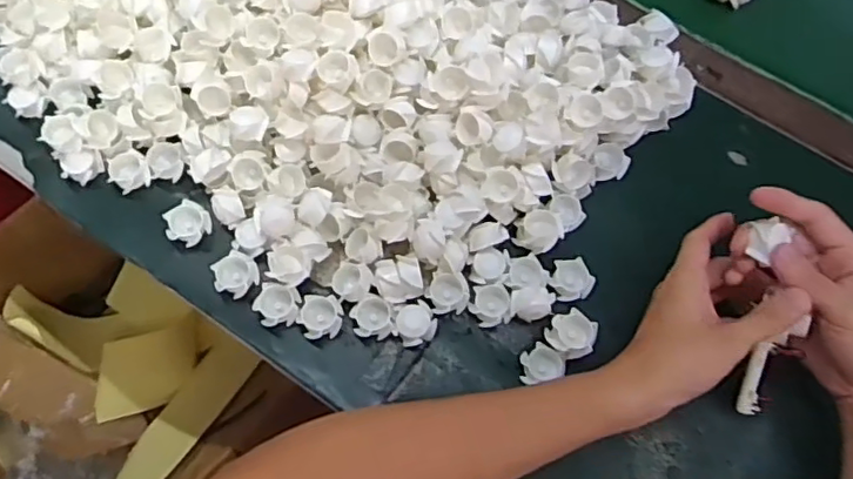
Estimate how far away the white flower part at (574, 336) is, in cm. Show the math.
Edge pixels: (550, 320), (592, 349)
Actual size ≈ 3.6 cm
Size in the image = √((592 - 550)² + (349 - 320)²) = 51 px
Focal length ≈ 680 px
Distance from the camera = focal length × actual size / size in the image = 680 × 3.6 / 51 = 48.0 cm
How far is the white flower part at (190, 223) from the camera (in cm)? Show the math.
Edge pixels: (167, 238), (206, 210)
Actual size ≈ 3.6 cm
Size in the image = √((206 - 167)² + (238 - 210)²) = 48 px
Distance from the camera = focal length × actual size / size in the image = 680 × 3.6 / 48 = 51.0 cm
